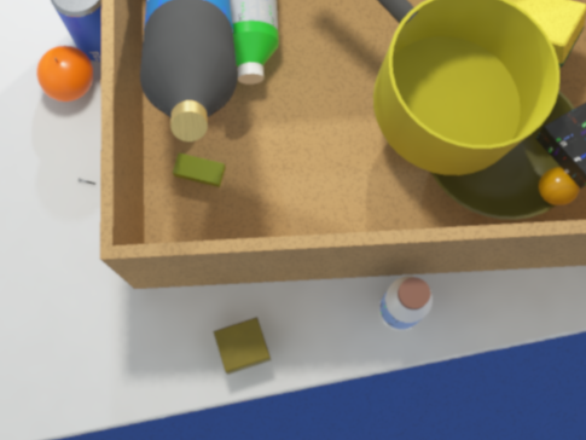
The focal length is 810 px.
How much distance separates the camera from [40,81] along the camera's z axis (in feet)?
3.04

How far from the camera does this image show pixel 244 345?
2.825ft

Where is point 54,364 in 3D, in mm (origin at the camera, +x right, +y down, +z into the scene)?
(-264, 161, 892)

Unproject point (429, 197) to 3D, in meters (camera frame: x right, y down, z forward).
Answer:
(0.155, -0.026, 0.935)

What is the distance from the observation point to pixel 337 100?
96.4cm

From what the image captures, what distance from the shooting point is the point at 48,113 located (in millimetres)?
966

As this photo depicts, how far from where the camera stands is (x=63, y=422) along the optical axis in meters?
0.88

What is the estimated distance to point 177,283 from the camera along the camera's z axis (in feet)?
2.92

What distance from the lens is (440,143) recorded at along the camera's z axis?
79.7 centimetres

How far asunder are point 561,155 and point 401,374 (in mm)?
834

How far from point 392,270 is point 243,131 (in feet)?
0.79

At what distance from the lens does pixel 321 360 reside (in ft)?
2.93

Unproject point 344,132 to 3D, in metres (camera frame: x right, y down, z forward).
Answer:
(0.061, -0.103, 0.955)

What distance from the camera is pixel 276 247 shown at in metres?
0.75
